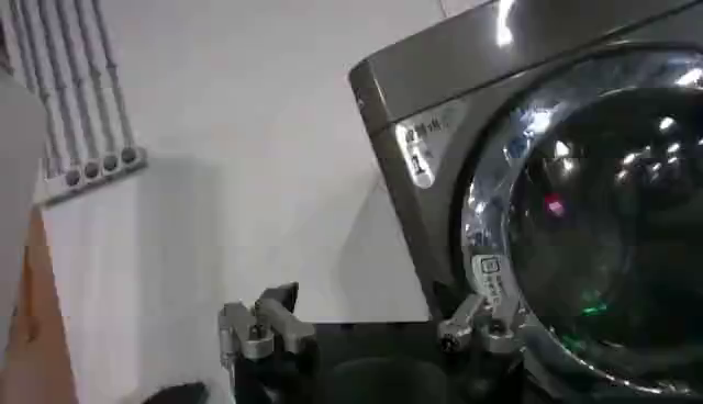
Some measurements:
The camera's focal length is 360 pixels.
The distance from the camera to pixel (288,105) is 63.0 in.
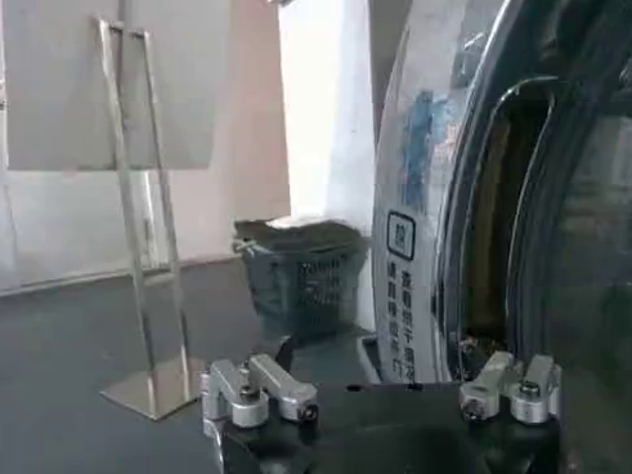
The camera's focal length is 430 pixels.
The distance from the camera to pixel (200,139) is 54.4 in.
